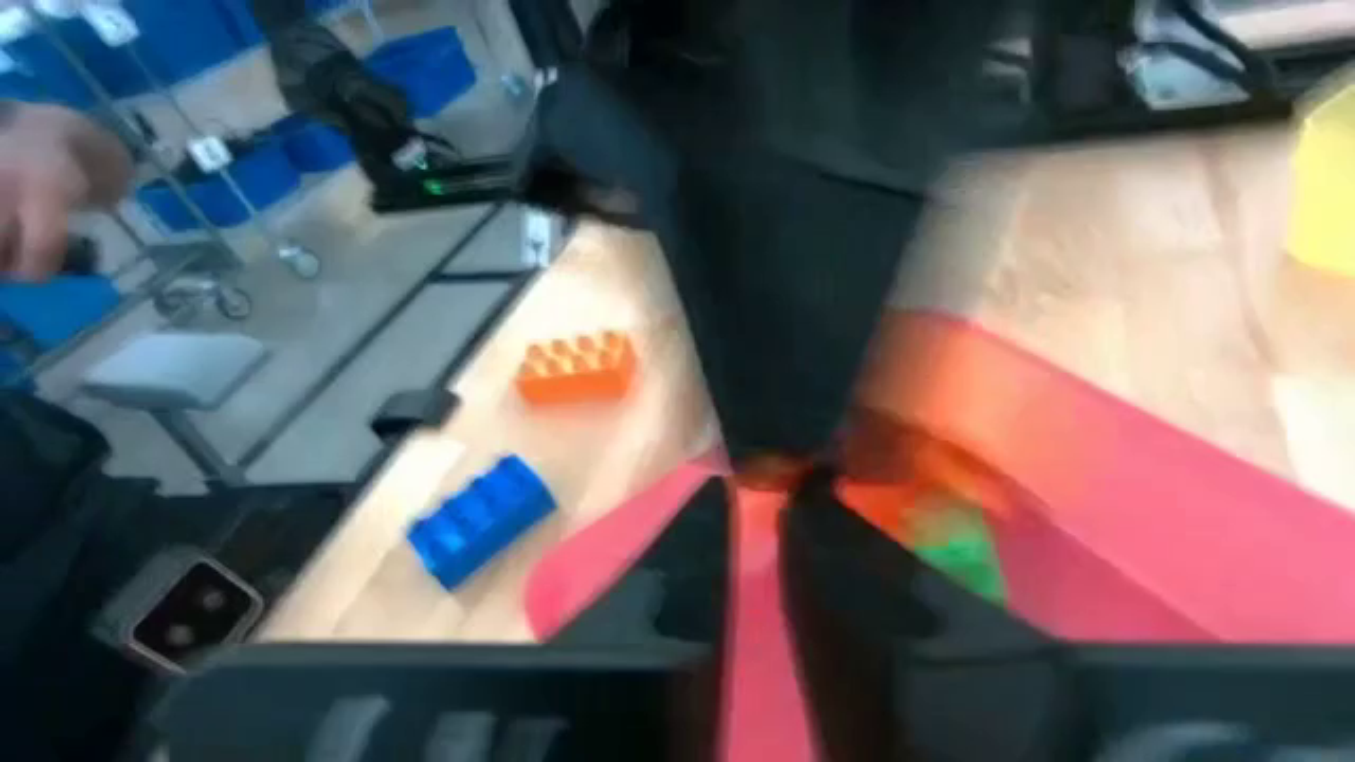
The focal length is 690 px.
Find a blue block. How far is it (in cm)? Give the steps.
Position in the image: (492, 511)
Edge pixels: (424, 562), (538, 477)
Apparent span = √((538 − 424)² + (562 − 477)²) = 142 px
Real span ≈ 6.3 cm
Distance = focal length × real span / apparent span = 690 × 6.3 / 142 = 30.6 cm
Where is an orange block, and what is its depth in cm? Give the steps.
Position in the image: (576, 369)
Edge pixels: (518, 373), (636, 362)
Apparent span = √((636 − 518)² + (373 − 362)²) = 119 px
Real span ≈ 7.0 cm
Distance = focal length × real span / apparent span = 690 × 7.0 / 119 = 40.6 cm
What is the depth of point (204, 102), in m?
2.789
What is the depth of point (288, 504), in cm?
36.4
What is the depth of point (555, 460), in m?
0.360
